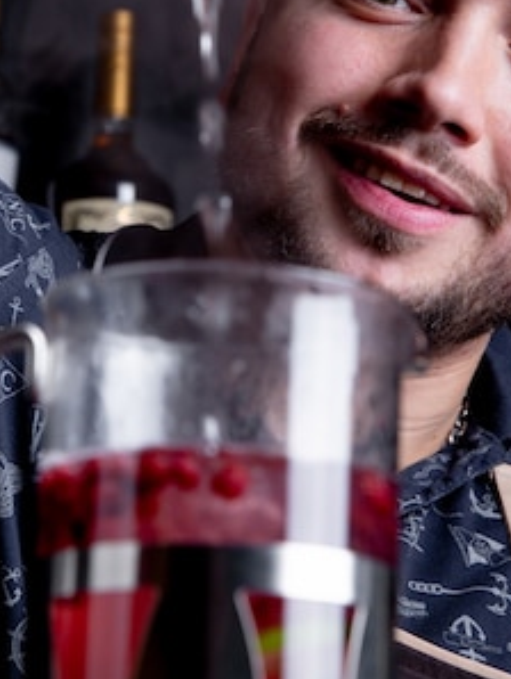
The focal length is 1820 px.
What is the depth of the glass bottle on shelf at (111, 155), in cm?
188.9
